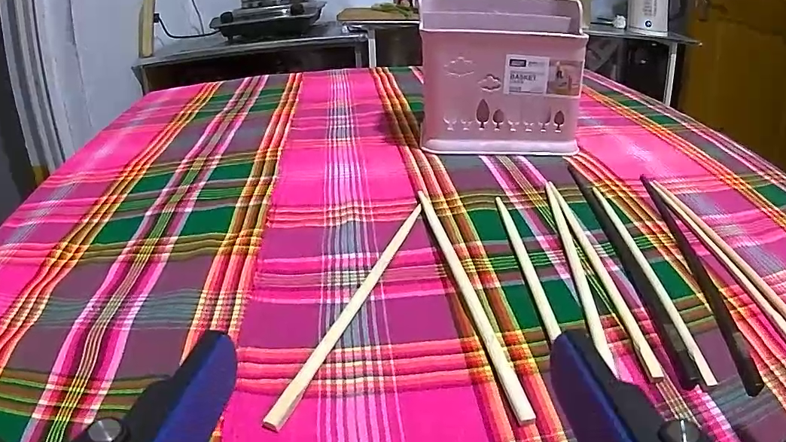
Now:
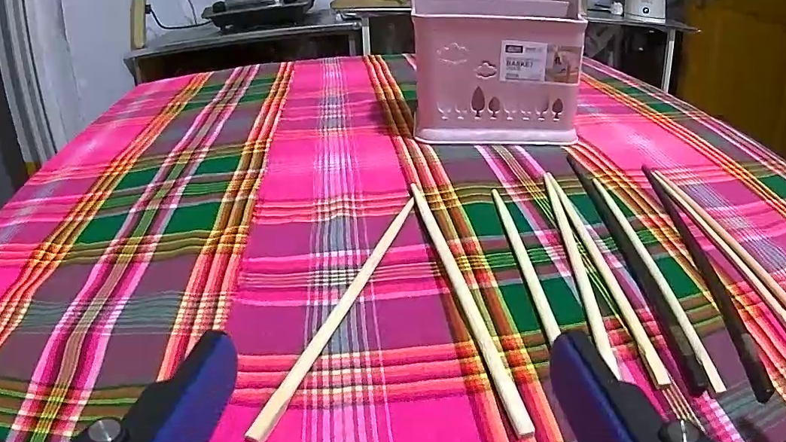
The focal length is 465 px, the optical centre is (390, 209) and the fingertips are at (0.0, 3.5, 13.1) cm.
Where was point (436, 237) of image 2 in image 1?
[442, 241]
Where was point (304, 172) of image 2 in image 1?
[315, 179]
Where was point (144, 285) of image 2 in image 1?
[162, 283]
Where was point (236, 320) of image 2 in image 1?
[251, 316]
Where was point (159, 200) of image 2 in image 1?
[175, 204]
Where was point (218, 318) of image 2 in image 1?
[235, 315]
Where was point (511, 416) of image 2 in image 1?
[513, 405]
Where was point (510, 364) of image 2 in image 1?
[513, 357]
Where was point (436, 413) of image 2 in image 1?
[442, 402]
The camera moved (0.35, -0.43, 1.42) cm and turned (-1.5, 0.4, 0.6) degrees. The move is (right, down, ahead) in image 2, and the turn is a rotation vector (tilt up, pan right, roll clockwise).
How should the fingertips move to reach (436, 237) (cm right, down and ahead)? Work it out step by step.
Same point in image 1: (442, 241)
Lens distortion: small
Without the rotation = (442, 241) rotated by (1.5, -0.4, -0.6) degrees = (439, 228)
Parallax in y = 228 - 237 = -9 px, too small to triangulate
Depth by eye ~ 25.7 cm
Right of the camera = (x - centre x) * depth / focal length = (436 - 390) * 25.7 / 465 = 2.5 cm
Down from the camera = (y - centre y) * depth / focal length = (237 - 209) * 25.7 / 465 = 1.5 cm
From the fingertips = (right, down, depth) - fingertips = (2.5, 1.5, 25.7) - (0.0, 3.5, 13.1) = (2.5, -2.0, 12.6) cm
If I closed now, would that point be between the fingertips? no
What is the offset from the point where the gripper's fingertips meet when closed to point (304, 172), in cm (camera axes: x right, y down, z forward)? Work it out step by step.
Same point in image 1: (315, 179)
Lens distortion: small
Without the rotation = (315, 179) rotated by (1.5, -0.4, -0.6) degrees = (311, 168)
Parallax in x = 311 - 304 = 7 px, too small to triangulate
Depth by eye ~ 34.5 cm
Right of the camera = (x - centre x) * depth / focal length = (304 - 390) * 34.5 / 465 = -6.4 cm
Down from the camera = (y - centre y) * depth / focal length = (172 - 209) * 34.5 / 465 = -2.7 cm
From the fingertips = (right, down, depth) - fingertips = (-6.4, -2.7, 34.5) - (0.0, 3.5, 13.1) = (-6.4, -6.2, 21.4) cm
If I closed now, would that point be between the fingertips? no
